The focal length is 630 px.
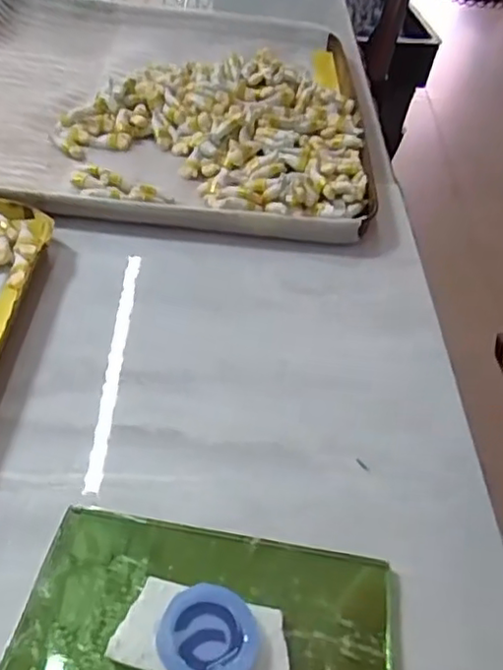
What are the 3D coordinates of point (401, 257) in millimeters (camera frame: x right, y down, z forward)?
(71, -37, 314)

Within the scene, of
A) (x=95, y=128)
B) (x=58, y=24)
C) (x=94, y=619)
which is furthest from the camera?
(x=58, y=24)

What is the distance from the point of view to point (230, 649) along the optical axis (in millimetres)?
167

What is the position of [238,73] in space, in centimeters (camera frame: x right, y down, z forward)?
(-0.9, -14.8, 36.7)

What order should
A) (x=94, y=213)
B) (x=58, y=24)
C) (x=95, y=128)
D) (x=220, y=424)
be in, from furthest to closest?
(x=58, y=24) → (x=95, y=128) → (x=94, y=213) → (x=220, y=424)

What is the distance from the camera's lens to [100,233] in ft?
0.965

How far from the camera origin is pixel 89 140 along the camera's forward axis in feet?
1.113

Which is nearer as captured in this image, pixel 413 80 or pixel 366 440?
pixel 366 440

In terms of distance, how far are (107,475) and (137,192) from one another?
0.150 m

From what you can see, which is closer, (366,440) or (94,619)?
(94,619)

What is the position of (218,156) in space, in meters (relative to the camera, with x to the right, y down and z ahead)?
(-0.019, -0.094, 0.341)

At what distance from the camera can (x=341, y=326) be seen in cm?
27.4

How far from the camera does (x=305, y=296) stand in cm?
28.3

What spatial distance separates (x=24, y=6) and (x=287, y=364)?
342mm

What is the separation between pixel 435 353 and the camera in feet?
0.885

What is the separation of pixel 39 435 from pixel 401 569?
0.418ft

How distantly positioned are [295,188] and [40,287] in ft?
0.424

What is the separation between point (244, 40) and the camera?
0.454 meters

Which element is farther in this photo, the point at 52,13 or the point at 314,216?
the point at 52,13

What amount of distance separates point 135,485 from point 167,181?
17.8cm

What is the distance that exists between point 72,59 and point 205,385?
0.901ft

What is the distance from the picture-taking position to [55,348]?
24.2 cm

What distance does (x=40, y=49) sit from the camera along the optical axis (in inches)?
16.13
